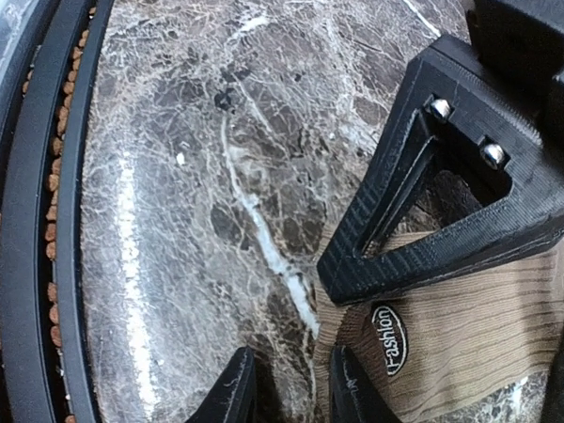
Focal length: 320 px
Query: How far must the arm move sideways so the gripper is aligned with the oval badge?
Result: Right: 35 mm
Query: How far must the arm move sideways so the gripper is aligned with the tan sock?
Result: Right: 81 mm
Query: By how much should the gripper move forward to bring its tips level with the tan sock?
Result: 15 mm
